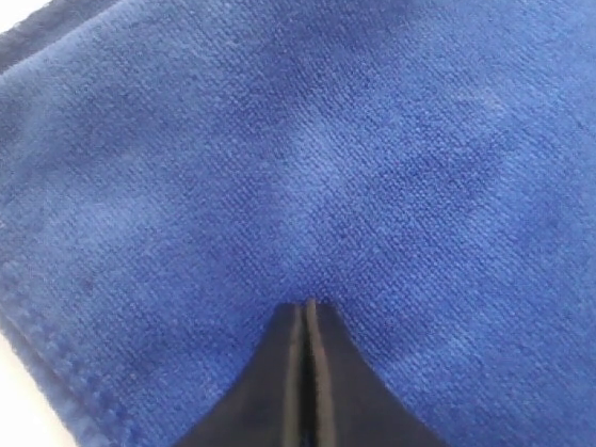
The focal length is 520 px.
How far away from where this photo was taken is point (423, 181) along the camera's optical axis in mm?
128

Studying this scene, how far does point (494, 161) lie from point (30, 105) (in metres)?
0.119

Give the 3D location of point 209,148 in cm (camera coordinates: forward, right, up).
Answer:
(13.2, -2.2, 1.9)

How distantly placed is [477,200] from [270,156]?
0.169 feet

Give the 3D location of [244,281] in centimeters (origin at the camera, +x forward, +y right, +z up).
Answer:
(12.6, -1.3, -1.4)

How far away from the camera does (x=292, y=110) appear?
0.436ft

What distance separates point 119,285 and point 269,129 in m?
0.052

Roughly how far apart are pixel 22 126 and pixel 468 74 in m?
0.115

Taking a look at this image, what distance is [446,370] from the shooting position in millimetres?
120

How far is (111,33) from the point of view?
5.44 inches

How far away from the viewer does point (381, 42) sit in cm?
13.5

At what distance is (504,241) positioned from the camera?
0.125 meters

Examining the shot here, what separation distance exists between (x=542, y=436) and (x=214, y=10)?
0.421 feet

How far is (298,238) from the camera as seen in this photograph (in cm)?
12.6

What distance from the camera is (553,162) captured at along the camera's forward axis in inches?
5.07

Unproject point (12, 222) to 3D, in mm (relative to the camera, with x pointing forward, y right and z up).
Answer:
(133, -72, 0)

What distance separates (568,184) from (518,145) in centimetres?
1.5

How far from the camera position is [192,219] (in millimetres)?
129
